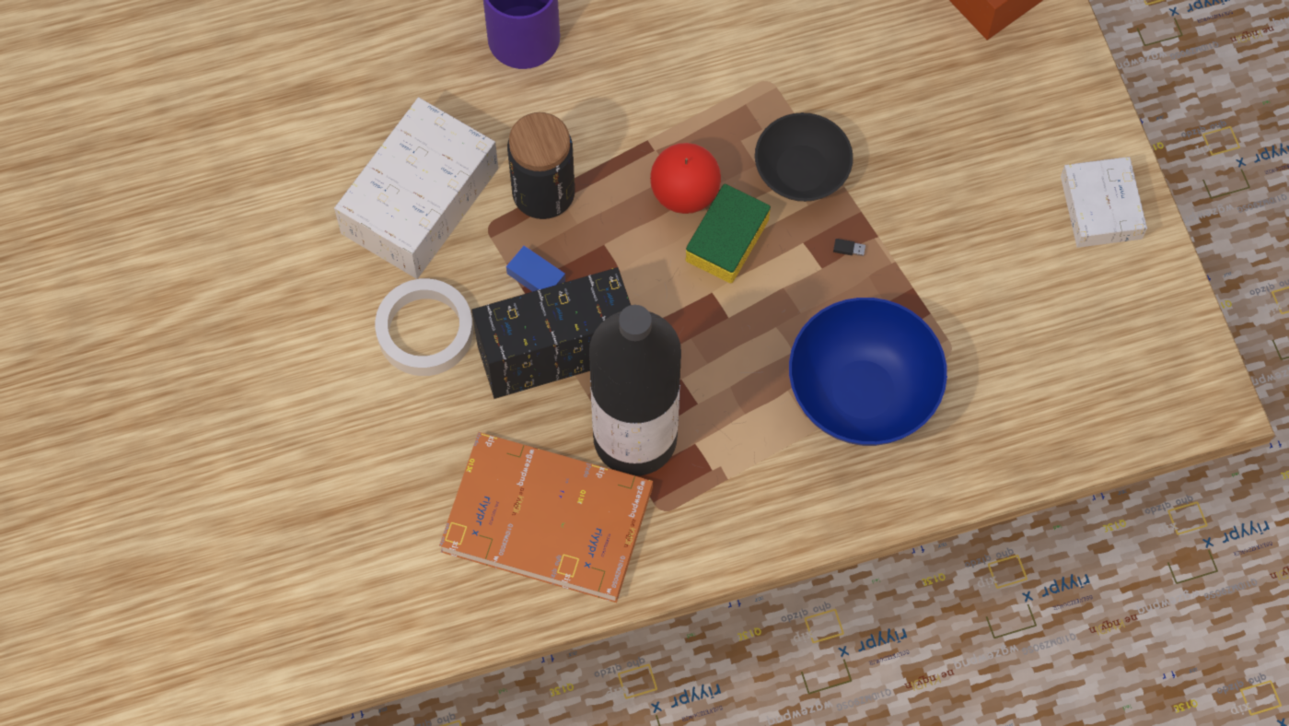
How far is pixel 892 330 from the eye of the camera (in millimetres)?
2530

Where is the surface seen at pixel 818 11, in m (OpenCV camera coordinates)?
(0.196, -0.394, 2.705)

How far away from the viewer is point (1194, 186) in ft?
11.72

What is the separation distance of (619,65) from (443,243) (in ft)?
0.95

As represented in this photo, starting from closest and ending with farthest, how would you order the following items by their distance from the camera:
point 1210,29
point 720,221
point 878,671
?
point 720,221 < point 878,671 < point 1210,29

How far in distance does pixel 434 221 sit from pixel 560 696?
965 millimetres

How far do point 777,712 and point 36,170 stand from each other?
1.26 meters

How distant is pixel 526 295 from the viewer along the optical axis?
97.00 inches

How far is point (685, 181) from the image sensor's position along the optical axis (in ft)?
8.37

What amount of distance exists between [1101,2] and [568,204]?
4.571 feet

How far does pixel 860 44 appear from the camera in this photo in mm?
2689

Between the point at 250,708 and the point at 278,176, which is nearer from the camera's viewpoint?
the point at 250,708

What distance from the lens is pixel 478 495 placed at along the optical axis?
97.07 inches

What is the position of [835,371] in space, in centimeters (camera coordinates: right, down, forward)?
(20.1, 0.9, 253.7)

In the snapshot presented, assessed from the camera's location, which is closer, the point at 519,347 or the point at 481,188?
the point at 519,347

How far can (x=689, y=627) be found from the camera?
3.32 metres

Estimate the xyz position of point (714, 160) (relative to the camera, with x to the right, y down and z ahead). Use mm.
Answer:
(74, -216, 2573)

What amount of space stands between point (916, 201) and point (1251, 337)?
41.38 inches

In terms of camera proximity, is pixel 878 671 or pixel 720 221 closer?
pixel 720 221

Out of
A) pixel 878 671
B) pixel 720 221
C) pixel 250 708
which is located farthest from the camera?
pixel 878 671

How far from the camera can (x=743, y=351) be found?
255.0 centimetres

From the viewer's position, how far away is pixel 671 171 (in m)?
2.55

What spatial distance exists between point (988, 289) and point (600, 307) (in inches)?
16.91
